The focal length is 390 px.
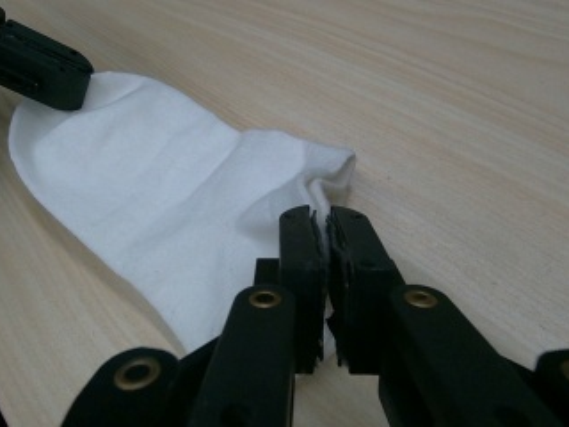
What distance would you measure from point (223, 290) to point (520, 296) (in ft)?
0.324

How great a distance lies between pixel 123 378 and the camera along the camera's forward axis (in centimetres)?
5.6

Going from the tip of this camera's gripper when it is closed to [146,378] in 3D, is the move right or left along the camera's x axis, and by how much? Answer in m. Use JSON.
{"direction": "left", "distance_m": 0.029}

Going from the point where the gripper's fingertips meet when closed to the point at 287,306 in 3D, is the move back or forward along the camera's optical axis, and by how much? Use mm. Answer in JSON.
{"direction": "back", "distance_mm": 44}

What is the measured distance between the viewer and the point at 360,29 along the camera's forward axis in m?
0.206

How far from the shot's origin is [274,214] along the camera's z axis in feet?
0.458

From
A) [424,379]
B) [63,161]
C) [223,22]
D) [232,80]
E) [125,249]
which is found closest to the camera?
[424,379]

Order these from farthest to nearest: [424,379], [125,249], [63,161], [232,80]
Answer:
[232,80] > [63,161] > [125,249] > [424,379]

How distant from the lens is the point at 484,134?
0.160m

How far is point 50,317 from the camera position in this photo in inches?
6.12

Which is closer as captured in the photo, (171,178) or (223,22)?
(171,178)

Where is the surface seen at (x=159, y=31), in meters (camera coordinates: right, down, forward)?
(-0.078, -0.113, 0.239)

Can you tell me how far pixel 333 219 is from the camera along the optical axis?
0.341ft

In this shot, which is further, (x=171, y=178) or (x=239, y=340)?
(x=171, y=178)

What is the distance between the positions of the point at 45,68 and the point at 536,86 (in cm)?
21.8

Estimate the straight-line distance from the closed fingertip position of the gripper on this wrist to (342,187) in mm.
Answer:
43

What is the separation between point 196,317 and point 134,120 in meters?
0.112

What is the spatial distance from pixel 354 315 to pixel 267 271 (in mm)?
22

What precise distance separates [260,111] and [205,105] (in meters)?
0.031

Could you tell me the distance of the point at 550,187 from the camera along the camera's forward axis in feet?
0.470

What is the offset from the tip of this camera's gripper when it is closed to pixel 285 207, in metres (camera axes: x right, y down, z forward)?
(-0.009, -0.009, 0.026)

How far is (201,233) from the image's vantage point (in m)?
0.153

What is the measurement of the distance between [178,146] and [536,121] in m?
0.156

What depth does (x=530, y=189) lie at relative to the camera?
0.474 ft

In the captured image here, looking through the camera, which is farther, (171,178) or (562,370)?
(171,178)

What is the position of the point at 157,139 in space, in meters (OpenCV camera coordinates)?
(-0.061, -0.035, 0.186)

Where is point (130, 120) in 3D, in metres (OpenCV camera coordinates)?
(-0.076, -0.046, 0.190)
